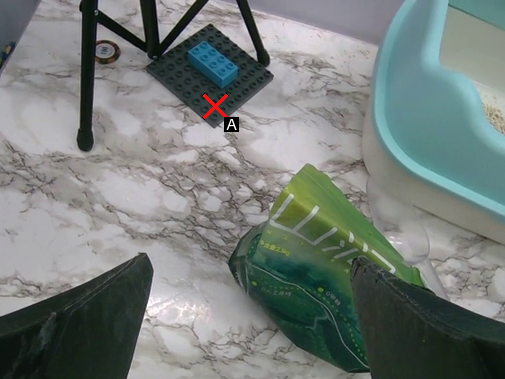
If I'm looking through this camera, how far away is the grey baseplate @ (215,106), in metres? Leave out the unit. 0.478
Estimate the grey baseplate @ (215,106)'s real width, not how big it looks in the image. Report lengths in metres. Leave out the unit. 0.126
